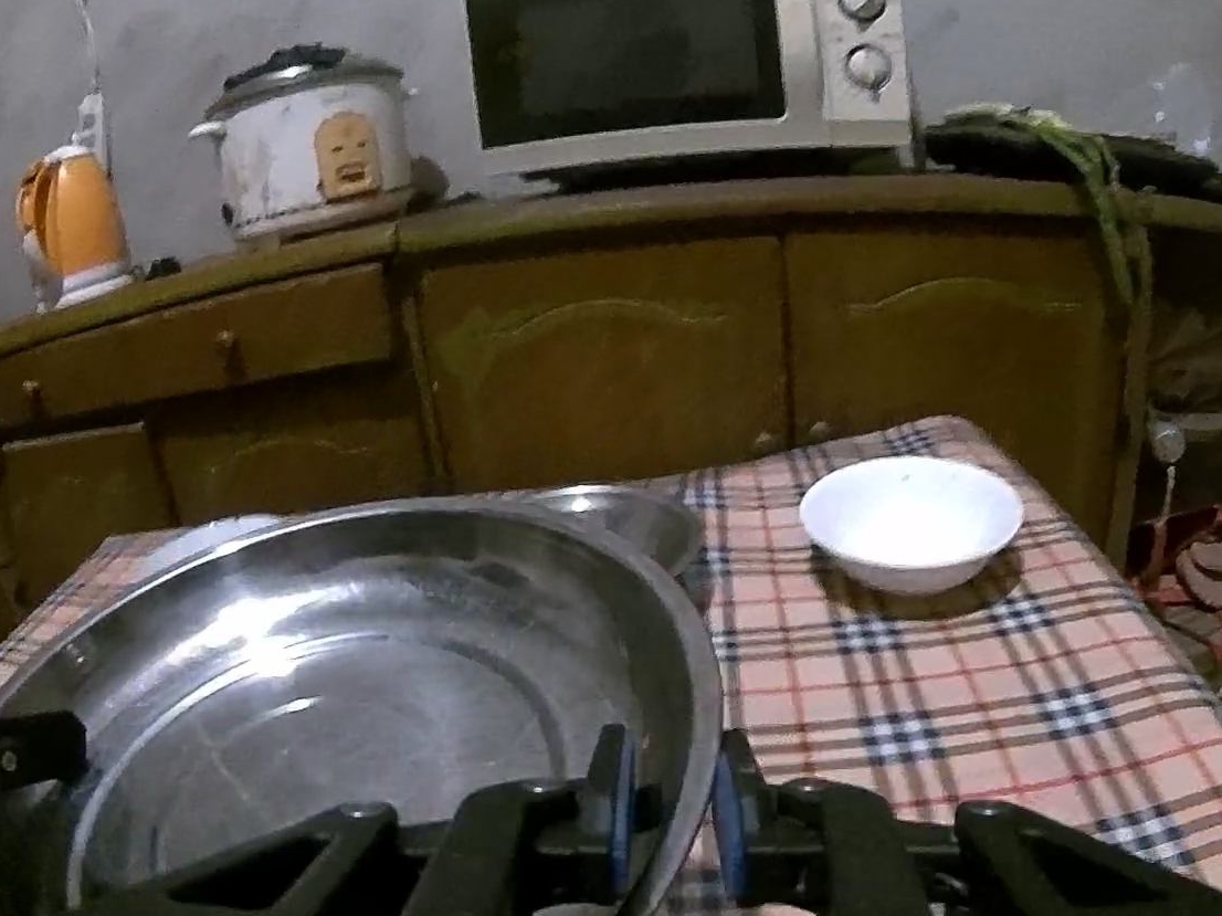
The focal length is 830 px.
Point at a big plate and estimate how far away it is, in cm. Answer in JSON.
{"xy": [410, 652], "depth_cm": 21.0}
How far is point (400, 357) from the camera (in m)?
0.822
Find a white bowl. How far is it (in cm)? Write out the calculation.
Pixel: (907, 522)
Opposite edges: (803, 525), (1020, 525)
Apparent size = 1020 - 803 = 217 px
Real size: about 14.4 cm
Depth = focal length * real size / apparent size = 830 * 14.4 / 217 = 55.1 cm
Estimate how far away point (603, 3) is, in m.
0.708
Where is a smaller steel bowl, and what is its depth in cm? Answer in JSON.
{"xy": [661, 527], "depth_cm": 56.5}
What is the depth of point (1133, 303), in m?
0.697
